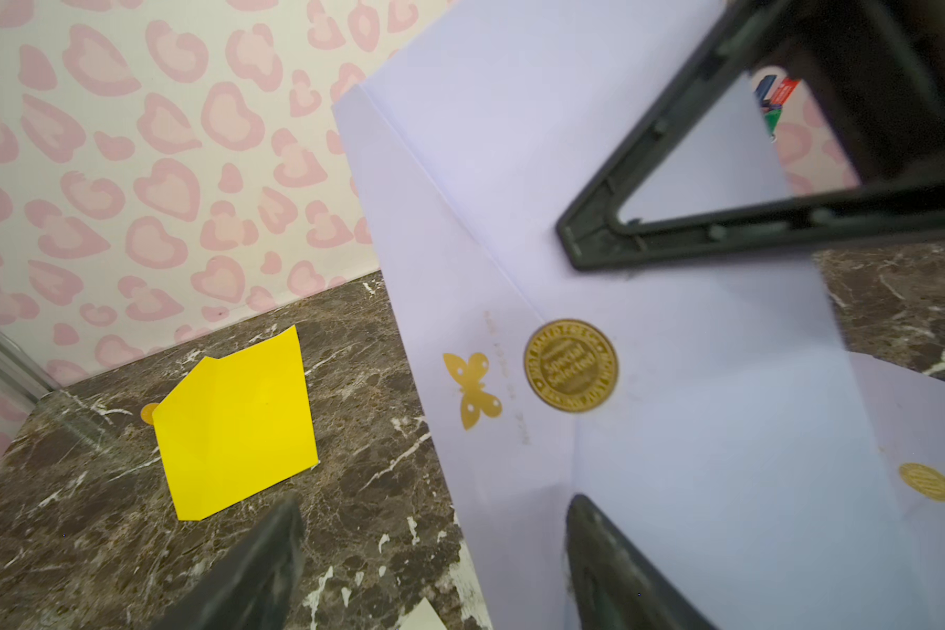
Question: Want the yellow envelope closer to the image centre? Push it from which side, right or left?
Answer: Left.

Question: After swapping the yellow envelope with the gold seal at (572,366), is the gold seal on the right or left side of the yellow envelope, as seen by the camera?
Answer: Left.

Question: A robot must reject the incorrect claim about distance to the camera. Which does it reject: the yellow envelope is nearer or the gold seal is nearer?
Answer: The yellow envelope is nearer.

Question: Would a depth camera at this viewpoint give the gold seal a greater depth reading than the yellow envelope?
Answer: No.

